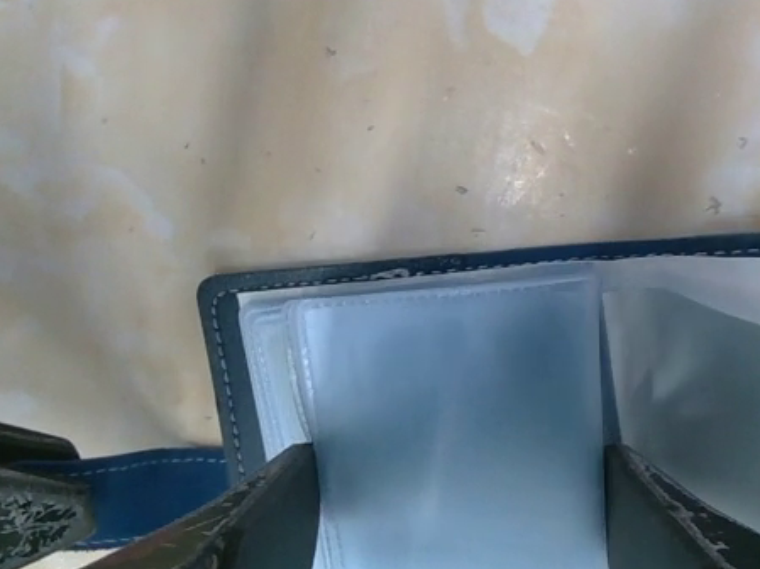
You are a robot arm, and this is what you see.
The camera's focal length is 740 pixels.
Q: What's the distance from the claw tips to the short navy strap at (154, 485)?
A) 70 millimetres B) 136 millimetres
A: A
